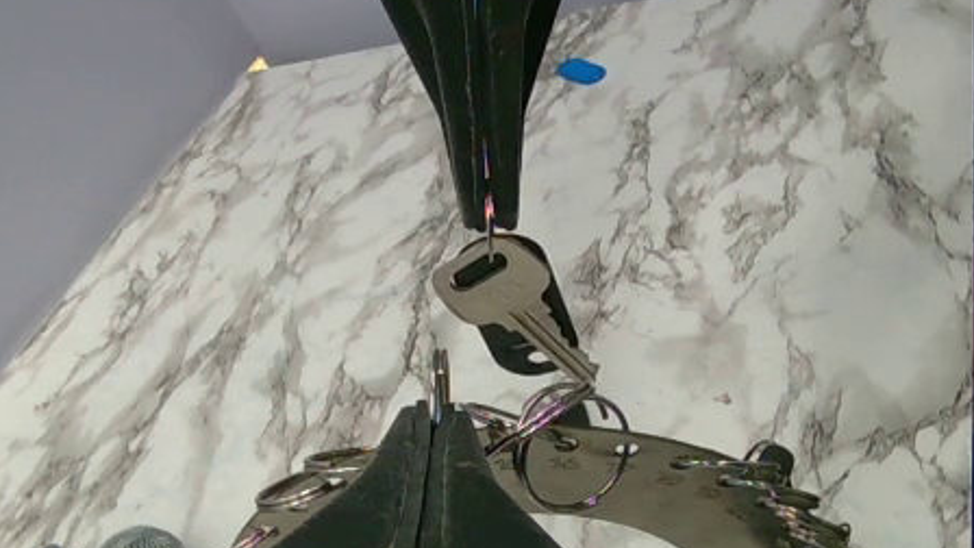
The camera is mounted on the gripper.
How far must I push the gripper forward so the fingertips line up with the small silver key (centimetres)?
About 4.8 centimeters, forward only.
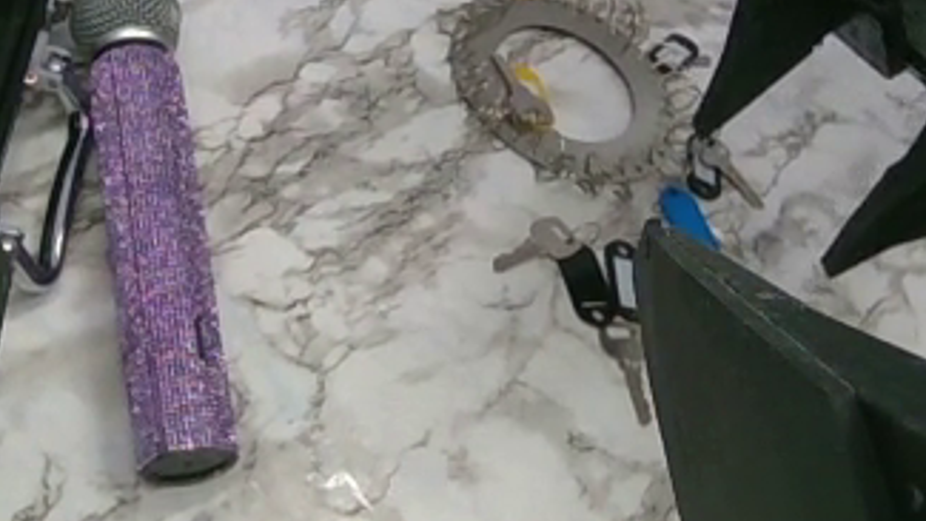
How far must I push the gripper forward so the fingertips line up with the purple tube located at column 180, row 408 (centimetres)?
About 9.2 centimeters, forward only.
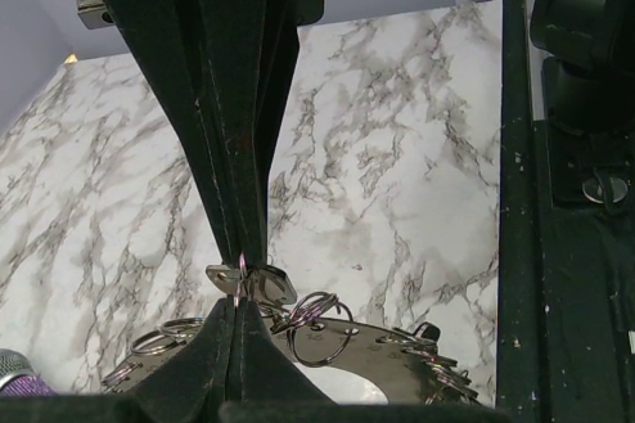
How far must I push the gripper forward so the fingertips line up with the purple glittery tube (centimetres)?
About 9.4 centimeters, forward only.
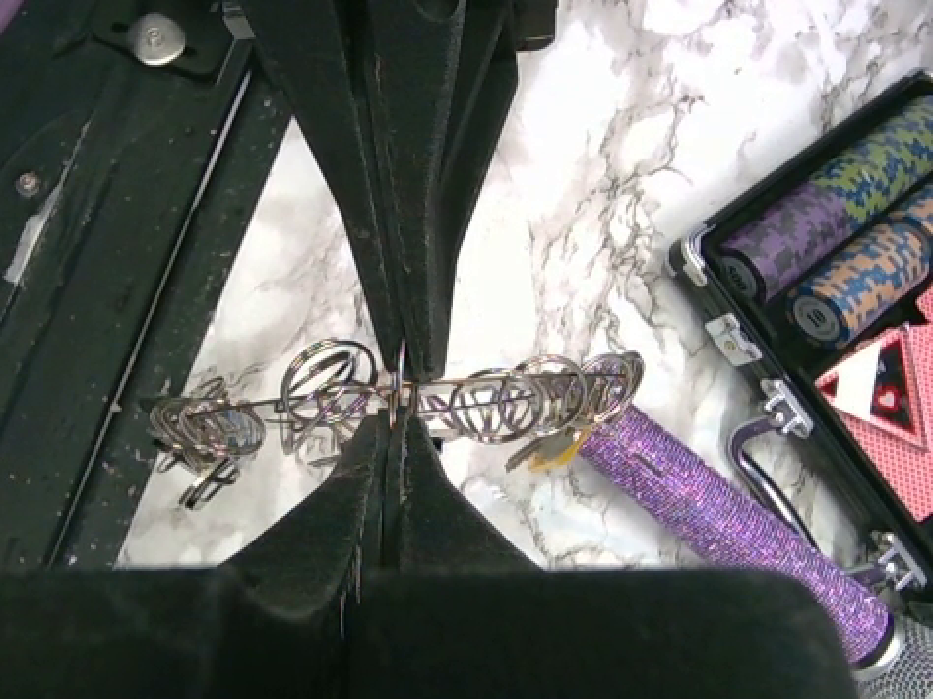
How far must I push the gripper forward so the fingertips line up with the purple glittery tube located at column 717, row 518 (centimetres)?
About 8.9 centimeters, forward only.
